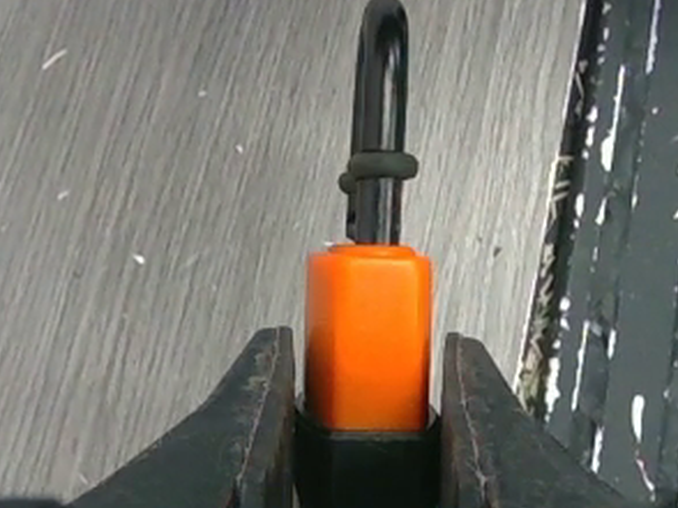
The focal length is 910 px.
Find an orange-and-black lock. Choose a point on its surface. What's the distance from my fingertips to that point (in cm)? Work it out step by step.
Where the fingertips would meet: pixel (360, 354), depth ≈ 14.9 cm
Orange-and-black lock: pixel (365, 465), depth ≈ 12.7 cm
Ahead = object depth - fingertip depth = 12.7 - 14.9 = -2.2 cm
Right of the fingertips ≈ 0.1 cm
Down from the fingertips ≈ 1.3 cm
Straight-line distance = √(ahead² + right² + down²) = √((-2.2)² + 0.1² + 1.3²) = 2.6 cm
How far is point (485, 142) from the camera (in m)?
0.31
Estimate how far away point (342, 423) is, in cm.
12.9
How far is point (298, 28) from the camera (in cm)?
31.8
